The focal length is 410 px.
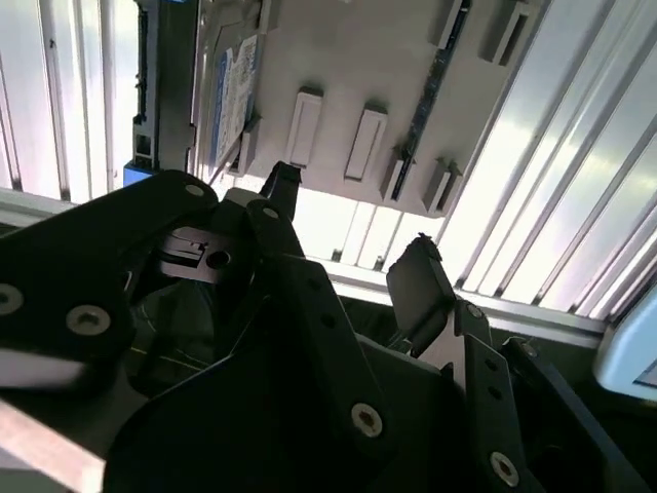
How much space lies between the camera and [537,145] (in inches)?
12.23

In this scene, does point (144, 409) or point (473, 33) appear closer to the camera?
point (144, 409)

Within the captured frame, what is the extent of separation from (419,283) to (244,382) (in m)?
0.080

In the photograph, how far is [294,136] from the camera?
29.4cm

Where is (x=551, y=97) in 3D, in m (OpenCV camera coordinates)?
(0.163, -0.107, 0.292)

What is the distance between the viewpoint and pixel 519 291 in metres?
0.384

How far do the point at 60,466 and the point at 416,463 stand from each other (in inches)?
2.13

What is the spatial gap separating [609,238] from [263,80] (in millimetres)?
317

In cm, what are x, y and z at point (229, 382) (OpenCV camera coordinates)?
(-1.7, 2.3, 6.9)

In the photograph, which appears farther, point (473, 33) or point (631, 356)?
point (631, 356)

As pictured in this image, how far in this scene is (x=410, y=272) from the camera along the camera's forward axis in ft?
0.471

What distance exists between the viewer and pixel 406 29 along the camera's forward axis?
264mm

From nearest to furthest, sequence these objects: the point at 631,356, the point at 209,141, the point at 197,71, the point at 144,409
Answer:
the point at 144,409, the point at 197,71, the point at 209,141, the point at 631,356

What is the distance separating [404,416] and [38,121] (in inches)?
14.08

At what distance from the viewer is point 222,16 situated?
0.512 ft

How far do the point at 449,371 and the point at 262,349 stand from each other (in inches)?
1.75

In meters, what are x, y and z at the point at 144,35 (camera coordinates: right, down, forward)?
(-0.063, -0.072, 0.138)

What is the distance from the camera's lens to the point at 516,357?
0.109m

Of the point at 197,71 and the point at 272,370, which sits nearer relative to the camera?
the point at 272,370

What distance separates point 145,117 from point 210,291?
8.5 cm

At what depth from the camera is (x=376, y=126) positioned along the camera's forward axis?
0.290 m

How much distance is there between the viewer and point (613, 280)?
37.3cm

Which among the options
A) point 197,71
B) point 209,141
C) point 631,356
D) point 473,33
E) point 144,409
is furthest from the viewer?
point 631,356
